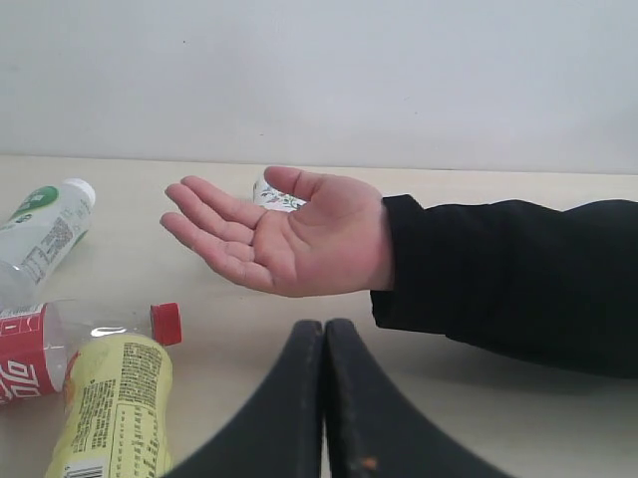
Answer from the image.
<question>Along the viewing direction, how far away is the surface at (478, 327), in cm? Leave out the unit.</question>
<answer>29.4</answer>
<question>Locate the yellow bottle and estimate the distance from the camera (cm).</question>
<answer>(111, 399), 27.1cm</answer>
<question>Is the camera more than 20cm away from the surface at (54, 188)?</question>
<answer>yes</answer>
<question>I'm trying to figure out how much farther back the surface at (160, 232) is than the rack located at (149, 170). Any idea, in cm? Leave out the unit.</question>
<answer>no rack in this image</answer>
